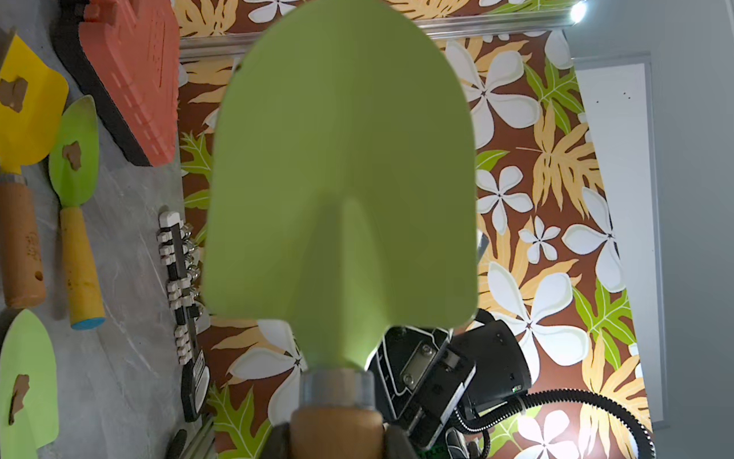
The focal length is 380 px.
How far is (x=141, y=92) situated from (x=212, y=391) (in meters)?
0.574

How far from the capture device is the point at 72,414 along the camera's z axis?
309mm

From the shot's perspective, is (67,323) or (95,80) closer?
(67,323)

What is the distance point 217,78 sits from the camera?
84.0cm

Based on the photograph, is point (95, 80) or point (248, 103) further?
point (95, 80)

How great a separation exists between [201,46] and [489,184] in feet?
2.300

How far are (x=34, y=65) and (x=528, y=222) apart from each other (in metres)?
0.886

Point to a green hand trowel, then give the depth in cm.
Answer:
(339, 179), 10.5 cm

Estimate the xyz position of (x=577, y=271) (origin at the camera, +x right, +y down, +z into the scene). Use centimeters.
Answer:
(46.7, 8.9, 90.5)

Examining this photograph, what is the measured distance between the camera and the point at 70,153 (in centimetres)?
34.0

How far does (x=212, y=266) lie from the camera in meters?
0.094

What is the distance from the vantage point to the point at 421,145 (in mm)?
107

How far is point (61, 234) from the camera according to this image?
0.316m

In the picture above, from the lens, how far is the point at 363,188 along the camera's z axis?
4.12 inches

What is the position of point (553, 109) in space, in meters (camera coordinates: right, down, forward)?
(0.438, -0.267, 0.962)

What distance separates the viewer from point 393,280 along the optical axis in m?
0.100

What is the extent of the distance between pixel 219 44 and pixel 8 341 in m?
0.750
